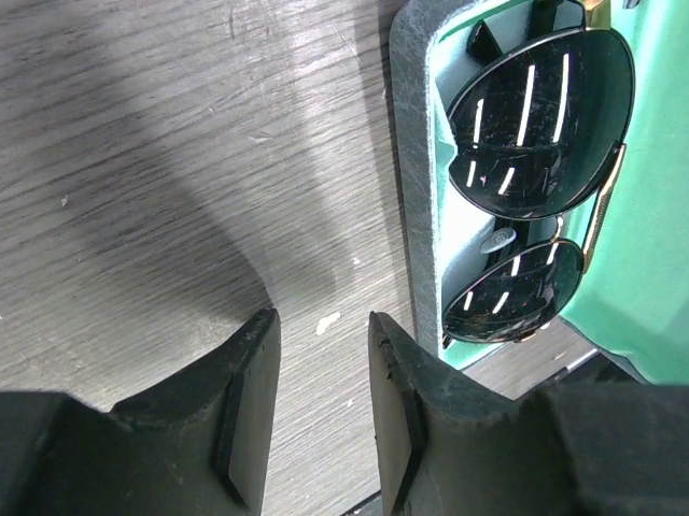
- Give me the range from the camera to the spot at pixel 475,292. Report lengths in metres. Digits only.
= 0.19
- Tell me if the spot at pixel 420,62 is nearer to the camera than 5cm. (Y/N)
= N
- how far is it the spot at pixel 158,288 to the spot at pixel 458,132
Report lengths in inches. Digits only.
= 4
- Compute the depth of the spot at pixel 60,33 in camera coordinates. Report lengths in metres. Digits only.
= 0.08
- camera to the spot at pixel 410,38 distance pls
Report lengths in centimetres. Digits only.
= 10
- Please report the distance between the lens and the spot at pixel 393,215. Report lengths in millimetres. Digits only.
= 152
